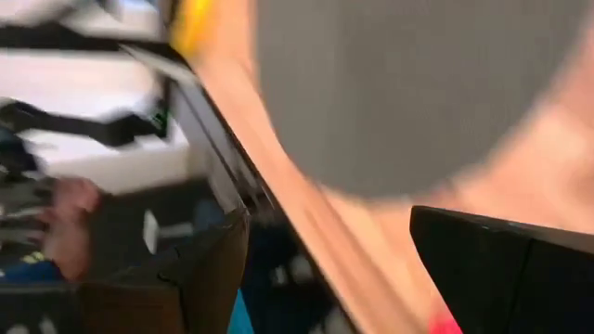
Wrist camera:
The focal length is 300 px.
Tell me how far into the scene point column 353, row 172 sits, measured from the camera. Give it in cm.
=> Close to 33.0 centimetres.
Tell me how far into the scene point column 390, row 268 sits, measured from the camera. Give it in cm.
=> Close to 31.6 centimetres.
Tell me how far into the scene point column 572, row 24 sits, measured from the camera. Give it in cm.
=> Close to 17.2 centimetres.
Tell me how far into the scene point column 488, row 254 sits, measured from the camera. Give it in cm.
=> Close to 6.7 centimetres.
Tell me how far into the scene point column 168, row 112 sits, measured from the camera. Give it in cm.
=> Close to 78.9 centimetres.
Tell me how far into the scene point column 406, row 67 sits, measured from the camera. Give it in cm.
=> Close to 25.8 centimetres.
